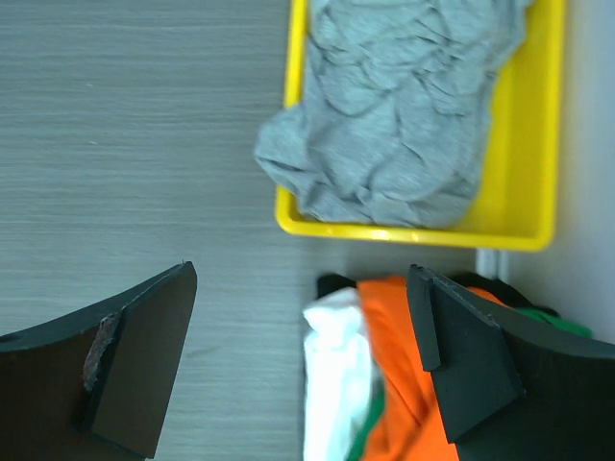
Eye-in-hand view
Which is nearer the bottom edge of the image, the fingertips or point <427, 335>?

point <427, 335>

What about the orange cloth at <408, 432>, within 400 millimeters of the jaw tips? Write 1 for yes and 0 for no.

1

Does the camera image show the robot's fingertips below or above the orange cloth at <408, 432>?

above

